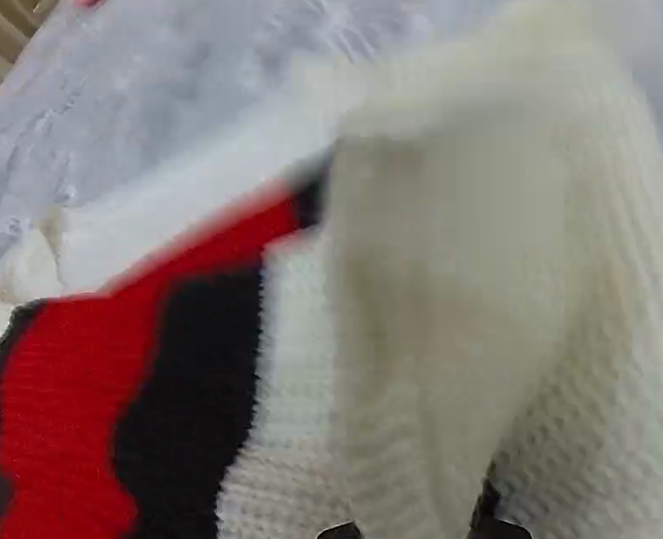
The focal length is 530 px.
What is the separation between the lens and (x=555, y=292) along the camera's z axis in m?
0.115

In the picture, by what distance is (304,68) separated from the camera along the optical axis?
0.275 meters

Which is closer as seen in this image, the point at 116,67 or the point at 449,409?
the point at 449,409

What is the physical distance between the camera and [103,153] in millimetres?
364

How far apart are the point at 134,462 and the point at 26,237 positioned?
28.5 cm

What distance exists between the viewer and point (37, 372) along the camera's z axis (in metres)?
0.232

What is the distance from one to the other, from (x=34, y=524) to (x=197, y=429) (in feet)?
0.355

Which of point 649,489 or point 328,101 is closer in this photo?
point 649,489

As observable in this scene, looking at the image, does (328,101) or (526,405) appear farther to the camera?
(328,101)

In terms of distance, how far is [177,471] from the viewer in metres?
0.165

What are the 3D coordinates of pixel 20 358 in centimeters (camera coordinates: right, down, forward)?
(-17.0, 3.9, 24.7)

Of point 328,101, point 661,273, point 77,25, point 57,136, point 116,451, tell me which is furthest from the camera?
point 77,25

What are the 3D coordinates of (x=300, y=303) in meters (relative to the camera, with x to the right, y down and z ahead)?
(-0.010, 0.011, 0.172)

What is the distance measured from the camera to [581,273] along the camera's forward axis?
0.382 feet

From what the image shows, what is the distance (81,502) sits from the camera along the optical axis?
0.180m

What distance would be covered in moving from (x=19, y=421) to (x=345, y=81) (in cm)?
22.8

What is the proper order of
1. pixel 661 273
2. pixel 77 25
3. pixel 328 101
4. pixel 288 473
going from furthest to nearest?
pixel 77 25, pixel 328 101, pixel 288 473, pixel 661 273

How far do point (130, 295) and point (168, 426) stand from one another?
0.233 ft

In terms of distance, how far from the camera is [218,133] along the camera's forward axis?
11.19 inches

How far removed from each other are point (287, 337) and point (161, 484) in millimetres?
68

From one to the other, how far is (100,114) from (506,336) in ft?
1.370

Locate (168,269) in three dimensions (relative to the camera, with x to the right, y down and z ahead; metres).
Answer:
(-0.069, -0.002, 0.219)

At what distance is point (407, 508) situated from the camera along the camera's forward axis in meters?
0.091
